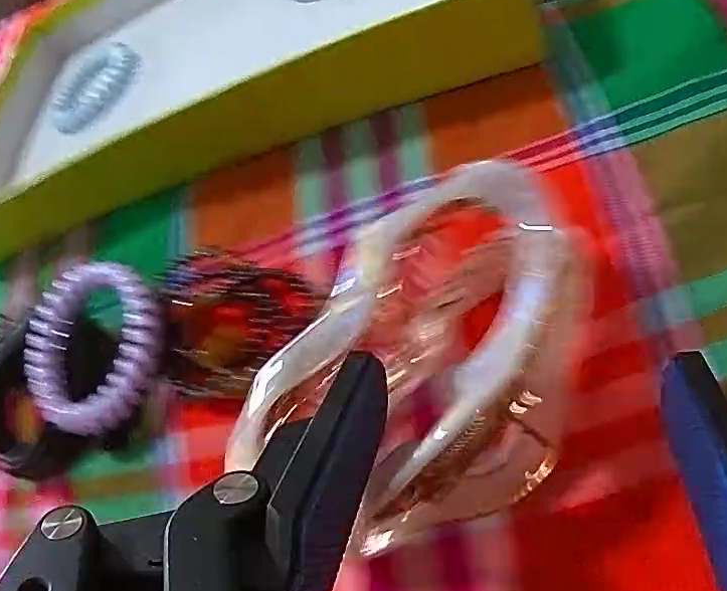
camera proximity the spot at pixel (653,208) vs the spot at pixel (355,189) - the spot at pixel (653,208)
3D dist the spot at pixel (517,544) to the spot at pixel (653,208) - 3 inches
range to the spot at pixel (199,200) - 8 inches
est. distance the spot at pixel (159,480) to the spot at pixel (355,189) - 4 inches
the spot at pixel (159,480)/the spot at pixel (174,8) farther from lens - the spot at pixel (174,8)
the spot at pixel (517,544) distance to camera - 5 inches
